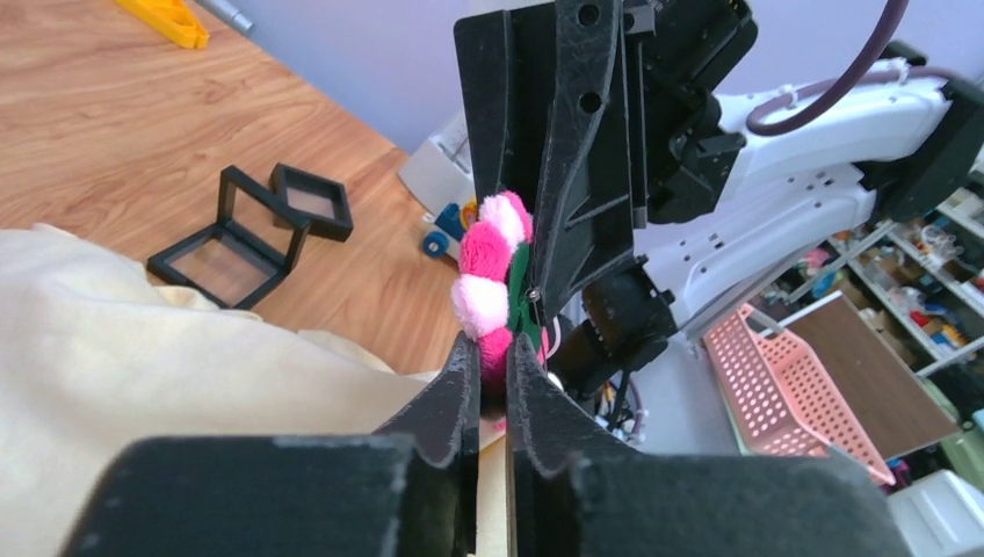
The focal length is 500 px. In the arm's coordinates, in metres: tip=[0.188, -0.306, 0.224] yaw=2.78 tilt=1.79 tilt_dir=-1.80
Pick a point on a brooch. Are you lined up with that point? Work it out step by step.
Brooch: pixel (487, 269)
Going straight down, the gripper lands at: (496, 341)
Gap right in the picture ≈ -0.018 m
Gap up in the picture ≈ -0.004 m
Picture right, in the arm's axes = (cos(yaw), sin(yaw)) = (cos(2.78), sin(2.78)) = (-0.935, 0.354)
Picture up, in the arm's axes = (-sin(yaw), cos(yaw)) = (-0.354, -0.935)
Move = gap right × picture right + gap up × picture up = -0.018 × (-0.935, 0.354) + (-0.004) × (-0.354, -0.935) = (0.018, -0.003) m
New position = tip + move = (0.188, -0.306) + (0.018, -0.003) = (0.206, -0.309) m
Length of the move = √(0.018² + (-0.003)²) = 0.018 m
Lined up (within 0.02 m)? 0.018 < 0.02, so yes
